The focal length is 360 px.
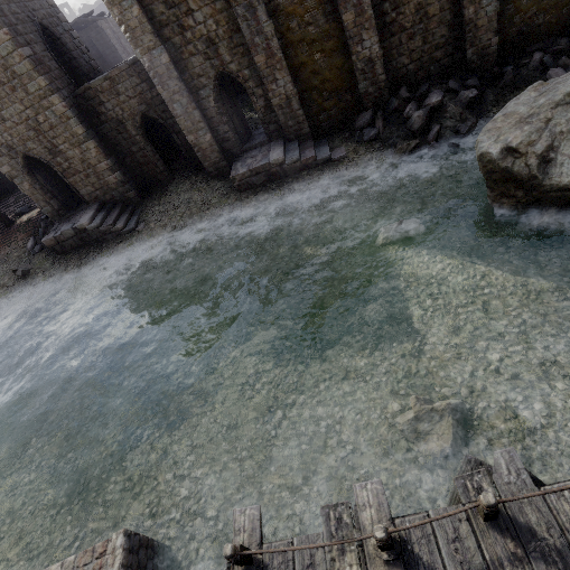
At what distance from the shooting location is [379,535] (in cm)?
476

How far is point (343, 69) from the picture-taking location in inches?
676

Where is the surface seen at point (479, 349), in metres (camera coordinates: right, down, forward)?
(5.19, 1.72, 9.53)

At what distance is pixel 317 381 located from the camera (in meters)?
10.7

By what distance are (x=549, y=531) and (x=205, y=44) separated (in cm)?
2007

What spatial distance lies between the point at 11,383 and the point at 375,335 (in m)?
16.2

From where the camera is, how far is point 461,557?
4887 millimetres

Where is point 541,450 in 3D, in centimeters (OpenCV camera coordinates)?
(532, 342, 745)

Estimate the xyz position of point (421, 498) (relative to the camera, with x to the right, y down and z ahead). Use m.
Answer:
(2.89, 4.50, 7.64)

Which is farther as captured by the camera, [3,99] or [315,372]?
[3,99]

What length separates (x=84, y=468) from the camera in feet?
38.1

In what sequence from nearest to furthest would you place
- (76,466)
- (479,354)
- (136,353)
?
(479,354) → (76,466) → (136,353)

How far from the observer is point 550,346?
8.89 metres

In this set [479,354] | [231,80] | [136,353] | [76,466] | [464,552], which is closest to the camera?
[464,552]

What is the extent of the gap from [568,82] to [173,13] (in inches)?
621

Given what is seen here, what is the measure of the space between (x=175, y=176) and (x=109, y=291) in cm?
858

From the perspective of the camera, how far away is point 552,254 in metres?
10.7

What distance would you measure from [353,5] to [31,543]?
883 inches

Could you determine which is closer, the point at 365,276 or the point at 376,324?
the point at 376,324

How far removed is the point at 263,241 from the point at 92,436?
9994mm

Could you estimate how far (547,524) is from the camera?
188 inches

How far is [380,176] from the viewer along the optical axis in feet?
53.8

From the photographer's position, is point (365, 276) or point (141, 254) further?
point (141, 254)
